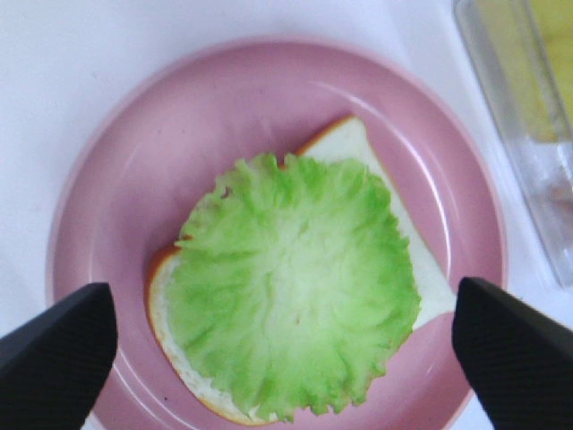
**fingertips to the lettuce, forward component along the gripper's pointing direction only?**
7.0 centimeters

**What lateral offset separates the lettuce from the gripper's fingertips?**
0.5 centimeters to the right

